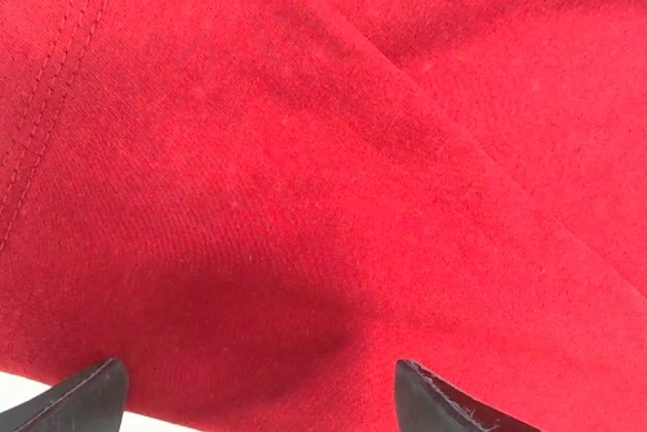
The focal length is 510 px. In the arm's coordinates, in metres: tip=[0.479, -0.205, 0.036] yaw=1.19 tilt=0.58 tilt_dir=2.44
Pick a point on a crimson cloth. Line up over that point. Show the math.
Crimson cloth: at (253, 185)
Where the gripper would land: (249, 346)
Gap right in the picture ≈ 0.002 m
Gap up in the picture ≈ 0.051 m
Picture right, in the arm's axes = (cos(yaw), sin(yaw)) = (cos(1.19), sin(1.19)) = (0.372, 0.928)
Picture up, in the arm's axes = (-sin(yaw), cos(yaw)) = (-0.928, 0.372)
Move = gap right × picture right + gap up × picture up = 0.002 × (0.372, 0.928) + 0.051 × (-0.928, 0.372) = (-0.047, 0.021) m
Goal = tip + move = (0.479, -0.205) + (-0.047, 0.021) = (0.432, -0.184) m
Distance to move = √((-0.047)² + 0.021²) = 0.051 m
Lined up before the move (within 0.02 m)? 0.051 ≥ 0.02, so no
